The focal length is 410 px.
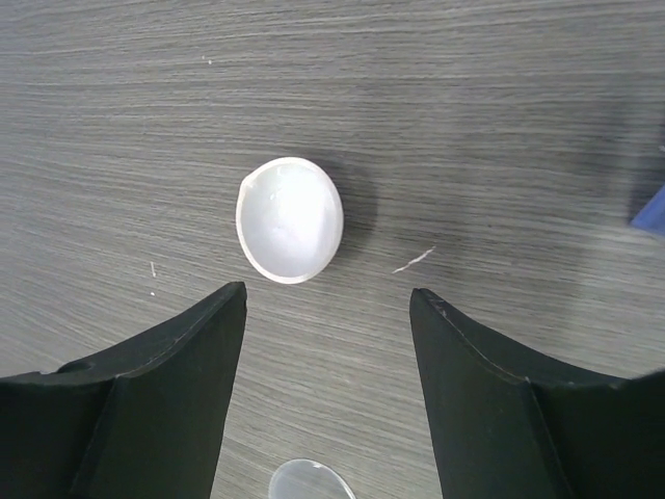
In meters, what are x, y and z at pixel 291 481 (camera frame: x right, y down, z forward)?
(-0.027, 0.145, 0.251)

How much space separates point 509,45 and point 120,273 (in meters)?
0.288

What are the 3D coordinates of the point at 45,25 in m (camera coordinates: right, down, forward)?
(-0.225, -0.174, 0.314)

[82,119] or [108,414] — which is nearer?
[108,414]

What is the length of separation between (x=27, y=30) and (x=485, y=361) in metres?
0.417

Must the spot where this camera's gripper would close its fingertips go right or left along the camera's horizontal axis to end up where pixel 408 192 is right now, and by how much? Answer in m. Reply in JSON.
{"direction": "right", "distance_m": 0.041}

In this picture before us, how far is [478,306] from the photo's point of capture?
19.7 centimetres

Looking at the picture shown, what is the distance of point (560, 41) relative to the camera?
6.82 inches

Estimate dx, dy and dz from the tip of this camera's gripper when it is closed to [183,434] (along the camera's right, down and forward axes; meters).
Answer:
(-0.031, 0.023, -0.059)

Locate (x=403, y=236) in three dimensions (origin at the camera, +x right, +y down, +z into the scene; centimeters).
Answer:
(3.6, -0.6, 20.9)

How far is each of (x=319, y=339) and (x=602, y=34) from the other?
0.197m

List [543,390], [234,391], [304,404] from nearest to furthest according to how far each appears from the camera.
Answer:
[543,390]
[304,404]
[234,391]

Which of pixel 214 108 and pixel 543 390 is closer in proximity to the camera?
pixel 543 390

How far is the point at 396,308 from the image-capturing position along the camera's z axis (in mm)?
214

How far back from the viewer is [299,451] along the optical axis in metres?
0.247

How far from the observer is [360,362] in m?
0.225

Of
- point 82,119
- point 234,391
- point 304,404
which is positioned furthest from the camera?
point 82,119

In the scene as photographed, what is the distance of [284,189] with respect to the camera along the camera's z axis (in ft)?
0.719

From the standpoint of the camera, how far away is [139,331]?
0.297 metres

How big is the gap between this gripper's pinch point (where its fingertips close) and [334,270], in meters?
0.079

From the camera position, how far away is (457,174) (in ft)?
0.642

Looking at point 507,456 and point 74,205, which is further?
point 74,205

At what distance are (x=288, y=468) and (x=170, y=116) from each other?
0.238 m

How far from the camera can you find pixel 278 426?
25.2 cm

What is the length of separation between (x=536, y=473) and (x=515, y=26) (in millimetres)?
184

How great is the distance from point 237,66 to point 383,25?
9.2 centimetres

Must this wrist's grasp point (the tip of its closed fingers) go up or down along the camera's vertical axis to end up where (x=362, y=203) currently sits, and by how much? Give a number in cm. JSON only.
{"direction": "up", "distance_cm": 4.2}
